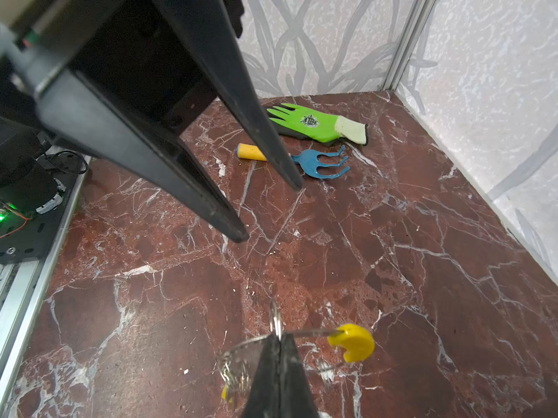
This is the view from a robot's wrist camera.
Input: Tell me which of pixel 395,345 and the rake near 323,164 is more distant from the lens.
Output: It's the rake near 323,164.
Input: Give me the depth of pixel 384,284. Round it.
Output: Maybe 34 cm.
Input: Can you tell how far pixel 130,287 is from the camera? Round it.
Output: 31 cm.
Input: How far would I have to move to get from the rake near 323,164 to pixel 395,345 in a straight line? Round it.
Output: Approximately 30 cm.
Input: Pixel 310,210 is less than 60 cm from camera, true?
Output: Yes
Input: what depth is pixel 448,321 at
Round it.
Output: 31 cm.
